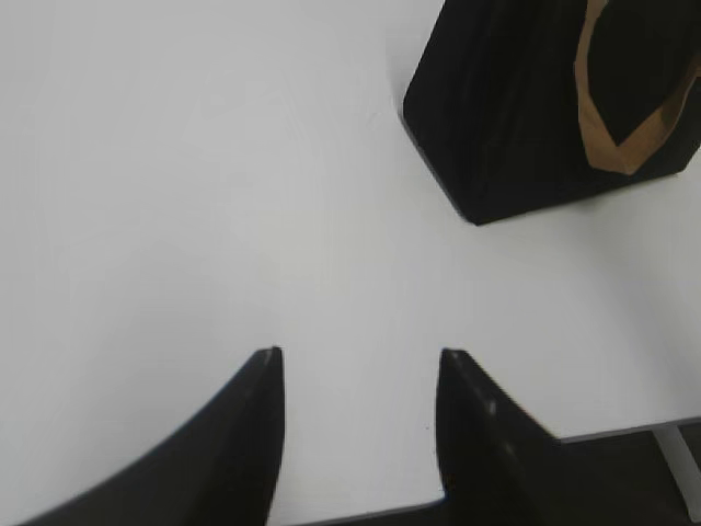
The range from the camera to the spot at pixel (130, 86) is 503 millimetres.
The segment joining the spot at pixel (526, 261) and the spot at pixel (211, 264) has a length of 247 millimetres.
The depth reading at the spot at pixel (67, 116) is 467 millimetres.
